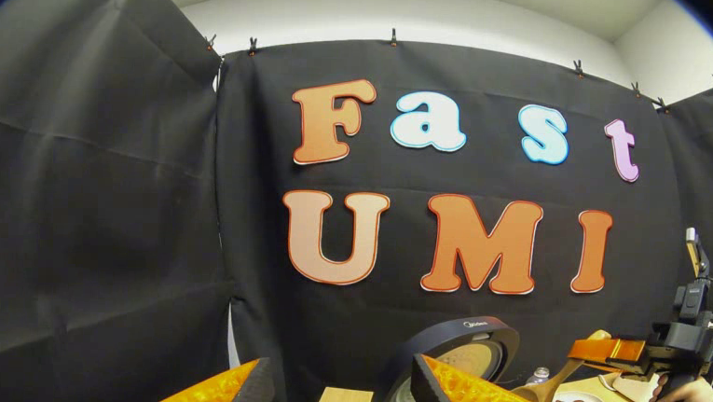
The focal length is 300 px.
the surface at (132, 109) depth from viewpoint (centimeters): 54.8
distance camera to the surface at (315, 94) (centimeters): 96.2
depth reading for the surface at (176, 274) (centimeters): 67.0
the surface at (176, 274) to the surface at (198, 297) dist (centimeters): 11.2
